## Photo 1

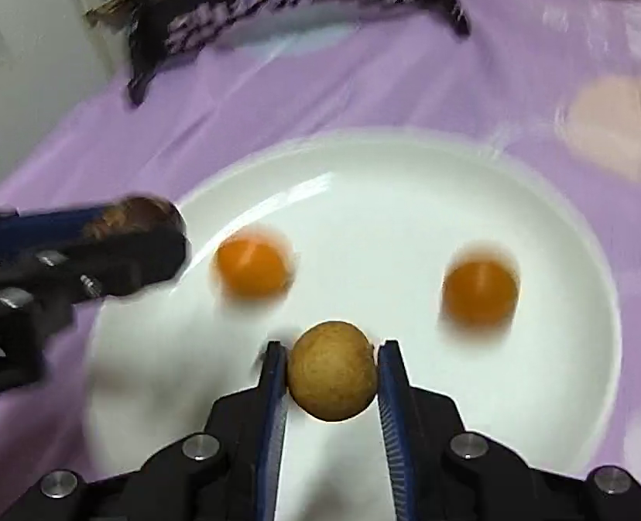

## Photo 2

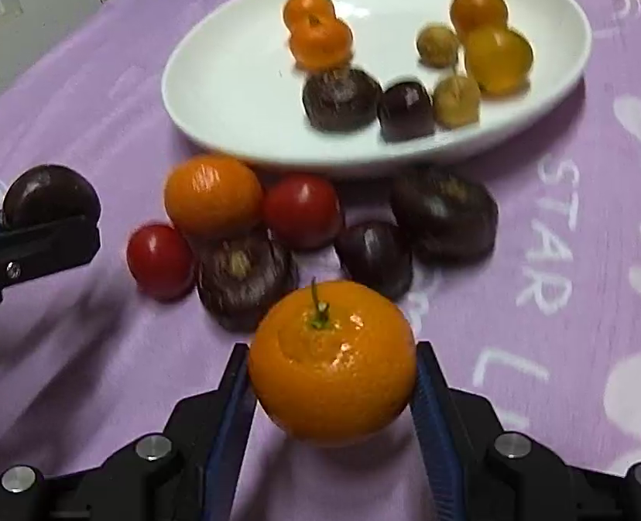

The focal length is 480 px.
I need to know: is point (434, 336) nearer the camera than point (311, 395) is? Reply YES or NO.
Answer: NO.
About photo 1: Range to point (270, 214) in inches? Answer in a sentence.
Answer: It's about 11.6 inches away.
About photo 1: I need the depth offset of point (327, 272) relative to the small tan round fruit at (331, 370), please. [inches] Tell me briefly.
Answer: 5.9 inches, approximately.
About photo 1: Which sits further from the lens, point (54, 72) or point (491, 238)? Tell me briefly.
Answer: Point (54, 72).
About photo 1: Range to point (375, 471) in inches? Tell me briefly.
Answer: Somewhere near 7.4 inches.
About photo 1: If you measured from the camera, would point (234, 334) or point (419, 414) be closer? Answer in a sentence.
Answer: The nearer one is point (419, 414).
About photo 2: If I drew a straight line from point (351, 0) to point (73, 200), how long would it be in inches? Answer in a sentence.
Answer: That's roughly 10.7 inches.
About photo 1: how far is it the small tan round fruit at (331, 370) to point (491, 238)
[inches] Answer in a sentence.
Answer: It comes to 6.5 inches.
